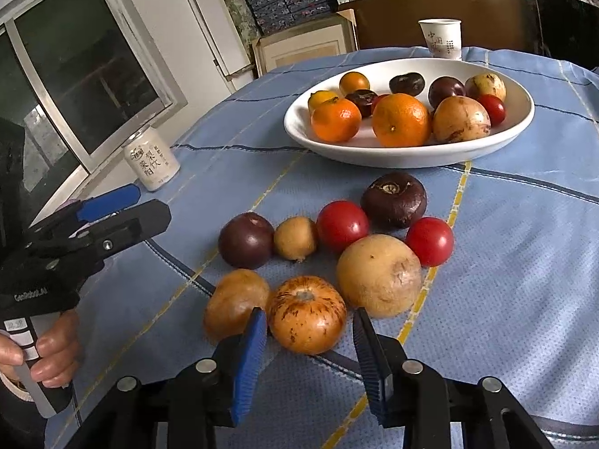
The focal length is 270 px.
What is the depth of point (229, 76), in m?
1.315
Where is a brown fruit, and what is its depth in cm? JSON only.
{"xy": [236, 303], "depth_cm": 12.6}
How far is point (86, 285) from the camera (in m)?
0.273
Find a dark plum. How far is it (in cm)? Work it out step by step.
Pixel: (247, 240)
Endpoints: (218, 237), (274, 242)
Size in pixels = √((274 - 218)² + (242 - 237)²) = 56 px
Physical size ≈ 3.7 cm
Distance from the camera = focal length × physical size / size in pixels = 270 × 3.7 / 56 = 17.8 cm
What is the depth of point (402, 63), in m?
0.296
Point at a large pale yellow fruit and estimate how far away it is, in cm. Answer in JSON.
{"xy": [377, 275], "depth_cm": 12.2}
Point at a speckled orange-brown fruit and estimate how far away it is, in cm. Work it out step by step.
Pixel: (307, 314)
Endpoints: (307, 276), (307, 355)
Size in pixels = 355 - 276 = 79 px
Physical size ≈ 3.7 cm
Distance from the camera = focal length × physical size / size in pixels = 270 × 3.7 / 79 = 12.6 cm
